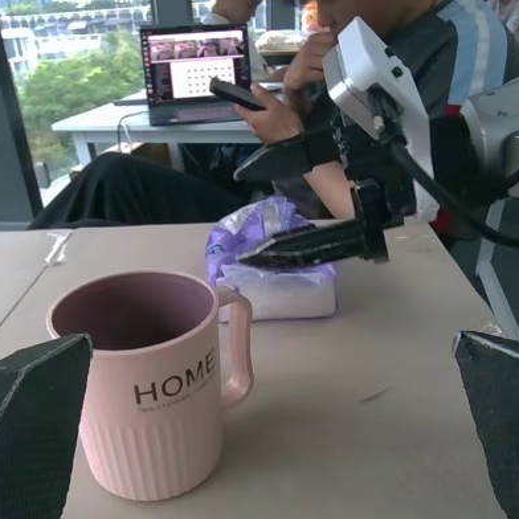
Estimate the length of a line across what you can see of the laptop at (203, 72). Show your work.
True span: about 20.8 cm
Endpoints: (146, 76), (249, 70)
Span in the image = sqrt((249 - 146)^2 + (76 - 70)^2) = 103 px
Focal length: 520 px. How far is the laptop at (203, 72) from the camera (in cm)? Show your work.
Depth = focal length * true span / span in the image = 520 * 20.8 / 103 = 105.0 cm
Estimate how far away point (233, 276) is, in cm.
40.7
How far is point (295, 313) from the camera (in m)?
0.408
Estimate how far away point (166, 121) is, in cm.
99.6
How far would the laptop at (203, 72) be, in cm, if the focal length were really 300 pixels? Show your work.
Depth = focal length * true span / span in the image = 300 * 20.8 / 103 = 60.6 cm
